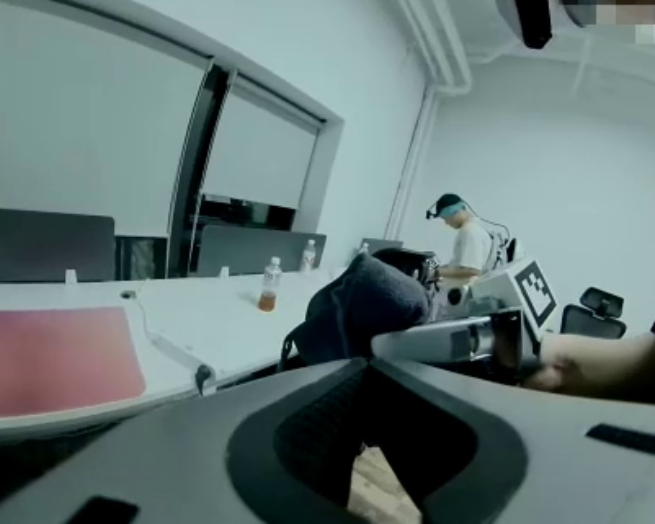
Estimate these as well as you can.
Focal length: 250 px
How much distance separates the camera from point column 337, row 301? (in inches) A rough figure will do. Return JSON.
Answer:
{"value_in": 8}
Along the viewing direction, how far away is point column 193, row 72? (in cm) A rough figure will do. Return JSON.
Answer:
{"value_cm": 82}
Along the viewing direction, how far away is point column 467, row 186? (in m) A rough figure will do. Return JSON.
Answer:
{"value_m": 1.93}
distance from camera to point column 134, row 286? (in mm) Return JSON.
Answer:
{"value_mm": 687}
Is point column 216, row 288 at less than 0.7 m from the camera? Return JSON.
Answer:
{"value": false}
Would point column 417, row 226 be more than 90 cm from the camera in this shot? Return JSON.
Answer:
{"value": true}
